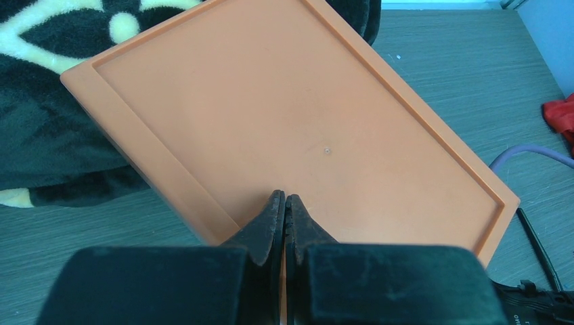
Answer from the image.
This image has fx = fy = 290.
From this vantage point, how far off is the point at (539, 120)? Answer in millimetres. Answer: Looking through the camera, the point at (539, 120) is about 572 millimetres away.
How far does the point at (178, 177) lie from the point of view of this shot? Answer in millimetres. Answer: The distance from the camera to the point at (178, 177) is 139 millimetres.
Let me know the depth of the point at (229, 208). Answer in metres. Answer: The range from the camera to the point at (229, 208) is 0.145 metres.
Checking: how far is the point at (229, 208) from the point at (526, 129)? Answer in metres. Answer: Measured in 3D, the distance from the point at (229, 208) to the point at (526, 129) is 0.640 metres.
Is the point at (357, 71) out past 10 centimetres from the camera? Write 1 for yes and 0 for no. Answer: 1
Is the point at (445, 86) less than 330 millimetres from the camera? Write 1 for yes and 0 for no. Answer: 0
